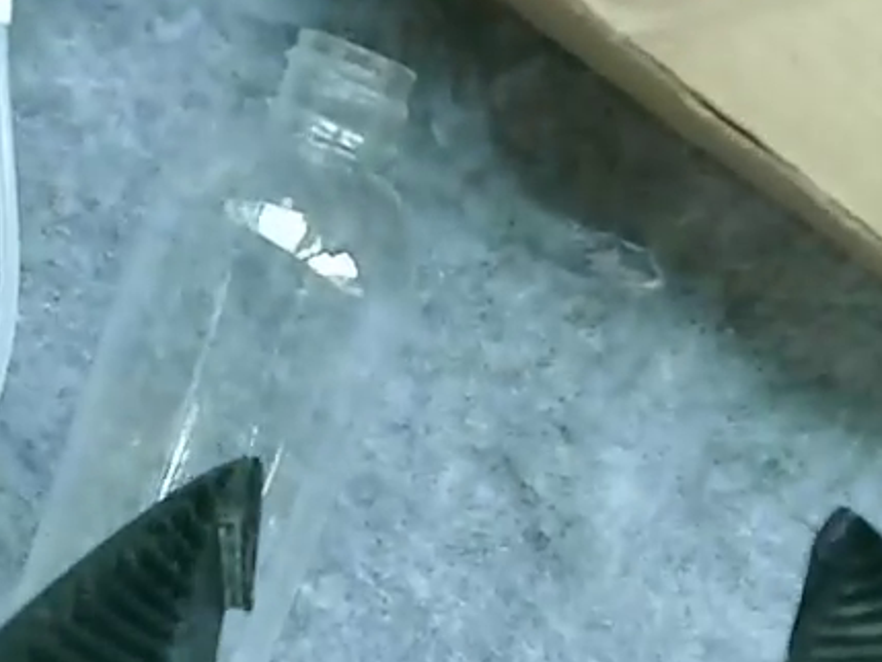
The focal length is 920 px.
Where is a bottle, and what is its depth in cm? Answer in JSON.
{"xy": [268, 274], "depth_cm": 15.7}
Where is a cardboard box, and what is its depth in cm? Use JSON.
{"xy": [825, 72], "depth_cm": 14.4}
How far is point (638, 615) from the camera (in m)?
0.166
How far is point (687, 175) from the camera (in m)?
0.150
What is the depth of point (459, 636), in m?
0.169
